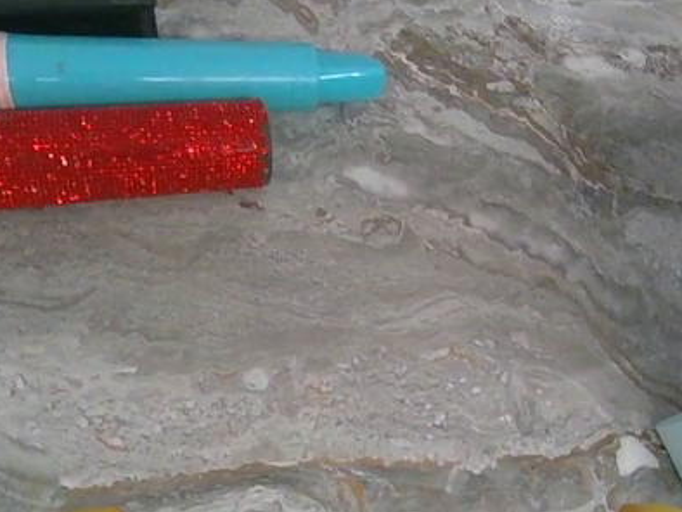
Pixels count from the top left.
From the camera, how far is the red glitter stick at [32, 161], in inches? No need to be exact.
11 inches.
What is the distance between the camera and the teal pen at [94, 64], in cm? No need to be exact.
29 centimetres.
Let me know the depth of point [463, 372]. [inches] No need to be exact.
12 inches.
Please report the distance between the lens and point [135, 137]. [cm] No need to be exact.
28 centimetres.
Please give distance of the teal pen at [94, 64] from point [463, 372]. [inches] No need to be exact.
8 inches.
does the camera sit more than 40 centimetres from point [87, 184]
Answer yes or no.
No.
